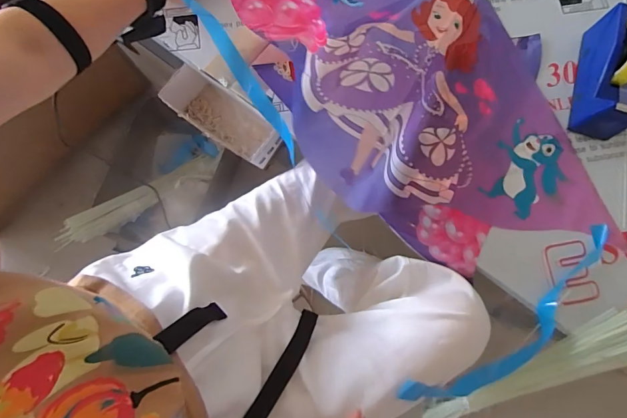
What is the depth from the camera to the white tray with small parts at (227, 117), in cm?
72.5
